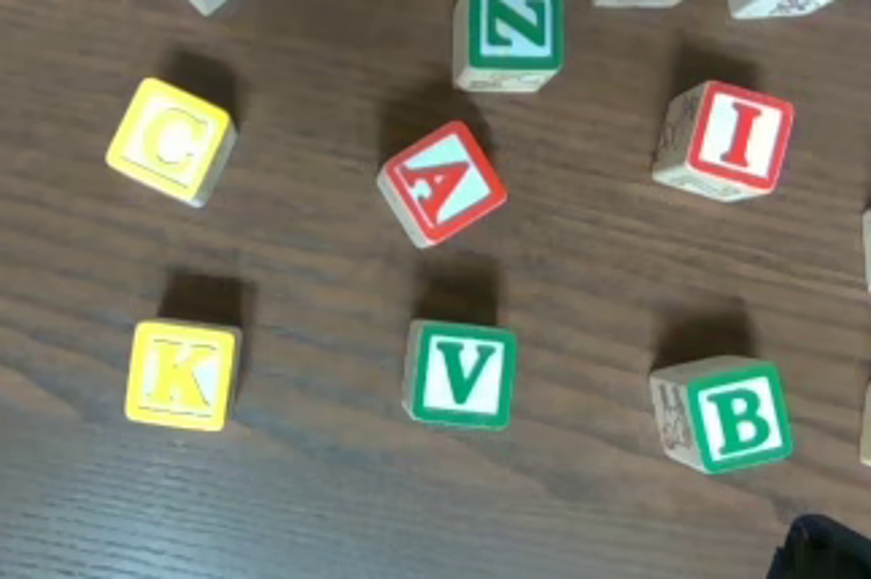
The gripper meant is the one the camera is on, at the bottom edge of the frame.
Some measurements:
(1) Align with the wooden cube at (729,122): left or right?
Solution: right
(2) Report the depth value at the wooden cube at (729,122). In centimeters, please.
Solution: 27.4
